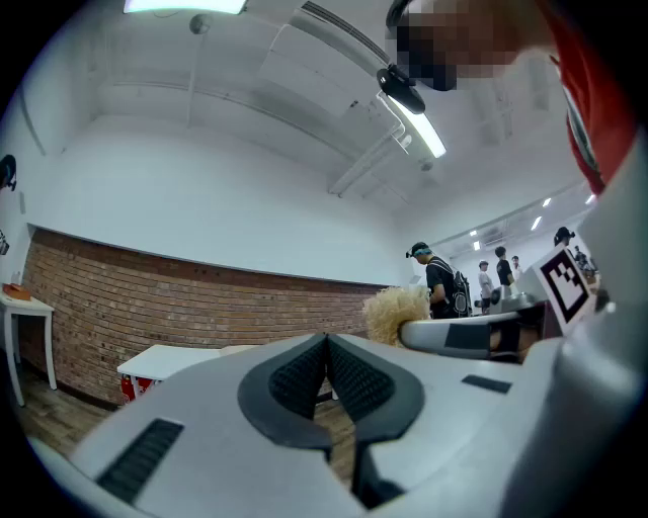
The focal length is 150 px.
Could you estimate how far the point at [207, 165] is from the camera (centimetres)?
129.9 centimetres
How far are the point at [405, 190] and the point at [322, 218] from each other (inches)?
84.4 inches
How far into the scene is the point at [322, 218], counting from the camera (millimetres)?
2090 millimetres
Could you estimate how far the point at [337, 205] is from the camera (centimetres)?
237.6 centimetres
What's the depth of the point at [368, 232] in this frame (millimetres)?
2664 millimetres
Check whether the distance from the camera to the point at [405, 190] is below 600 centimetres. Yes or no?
yes
